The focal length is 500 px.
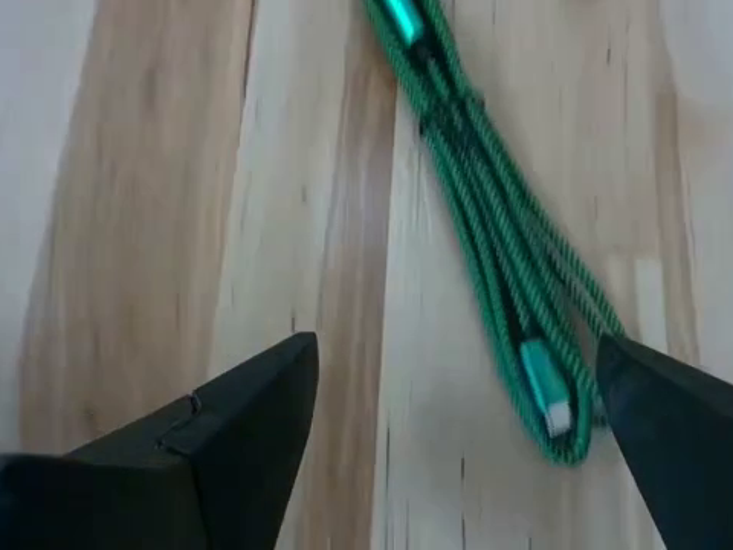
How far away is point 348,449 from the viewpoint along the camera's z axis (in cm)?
12.8

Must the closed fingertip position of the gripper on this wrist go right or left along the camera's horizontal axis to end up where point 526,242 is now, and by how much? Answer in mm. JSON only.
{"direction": "right", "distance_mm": 24}

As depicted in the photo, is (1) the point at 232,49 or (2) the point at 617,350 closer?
(2) the point at 617,350

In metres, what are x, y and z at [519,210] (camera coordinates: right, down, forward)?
(0.044, -0.018, 0.137)

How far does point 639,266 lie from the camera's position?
149 millimetres

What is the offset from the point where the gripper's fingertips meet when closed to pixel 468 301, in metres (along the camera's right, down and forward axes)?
(0.009, -0.012, 0.032)

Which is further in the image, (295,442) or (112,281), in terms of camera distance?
(112,281)

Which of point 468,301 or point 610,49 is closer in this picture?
point 468,301

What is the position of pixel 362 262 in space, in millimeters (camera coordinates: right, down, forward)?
(-1, -4, 139)

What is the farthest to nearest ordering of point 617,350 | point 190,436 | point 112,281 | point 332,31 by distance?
1. point 332,31
2. point 112,281
3. point 617,350
4. point 190,436

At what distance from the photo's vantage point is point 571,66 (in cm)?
16.2

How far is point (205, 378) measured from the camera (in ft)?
0.42

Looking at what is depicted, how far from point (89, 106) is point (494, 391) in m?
0.14

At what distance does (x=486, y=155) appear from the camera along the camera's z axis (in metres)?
0.14

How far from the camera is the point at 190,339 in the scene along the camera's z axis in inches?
5.11

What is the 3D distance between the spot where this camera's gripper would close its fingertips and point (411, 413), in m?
0.03

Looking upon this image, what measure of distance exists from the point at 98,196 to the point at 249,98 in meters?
0.05

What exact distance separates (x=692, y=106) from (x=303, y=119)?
0.446 ft

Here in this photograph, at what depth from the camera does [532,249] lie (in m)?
0.14

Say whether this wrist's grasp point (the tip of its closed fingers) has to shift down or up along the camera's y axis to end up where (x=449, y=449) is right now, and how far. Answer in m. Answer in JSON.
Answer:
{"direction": "down", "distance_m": 0.027}

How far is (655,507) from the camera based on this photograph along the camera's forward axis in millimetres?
80

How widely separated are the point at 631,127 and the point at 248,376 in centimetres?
14.8

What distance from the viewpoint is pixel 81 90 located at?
0.14 m

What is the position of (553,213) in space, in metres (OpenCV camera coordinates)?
(0.058, -0.019, 0.149)

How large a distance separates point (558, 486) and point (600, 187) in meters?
0.09

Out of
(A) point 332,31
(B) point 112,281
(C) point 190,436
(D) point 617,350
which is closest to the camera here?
(C) point 190,436

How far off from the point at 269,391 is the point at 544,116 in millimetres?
126
